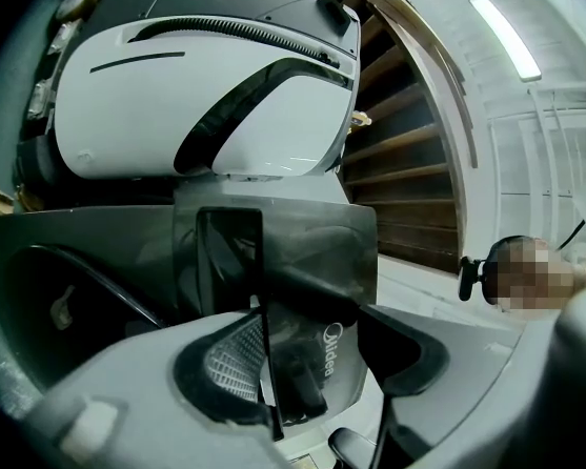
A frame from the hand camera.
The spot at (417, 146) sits 90 centimetres from the camera.
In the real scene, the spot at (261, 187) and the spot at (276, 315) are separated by 158 centimetres, point to point.
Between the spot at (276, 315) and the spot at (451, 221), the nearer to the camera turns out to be the spot at (276, 315).
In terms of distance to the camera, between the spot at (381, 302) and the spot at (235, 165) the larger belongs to the spot at (381, 302).
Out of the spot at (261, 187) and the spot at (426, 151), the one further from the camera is the spot at (261, 187).
